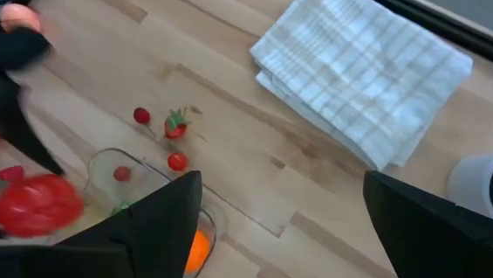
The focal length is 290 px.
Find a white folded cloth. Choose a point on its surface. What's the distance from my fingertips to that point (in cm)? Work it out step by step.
Where the fingertips would meet: at (291, 183), depth ~ 10.9 cm
White folded cloth: at (361, 66), depth ~ 38.5 cm
Forward = object depth - fingertip depth = 38.5 - 10.9 = 27.6 cm
Right of the fingertips ~ 12.3 cm
Down from the fingertips ~ -11.1 cm
Straight-line distance = sqrt(forward**2 + right**2 + down**2) = sqrt(27.6**2 + 12.3**2 + (-11.1)**2) = 32.2 cm
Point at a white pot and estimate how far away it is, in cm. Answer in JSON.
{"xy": [483, 184], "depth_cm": 29.7}
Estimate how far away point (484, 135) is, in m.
0.373
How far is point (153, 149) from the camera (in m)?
0.416
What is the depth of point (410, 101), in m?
0.364
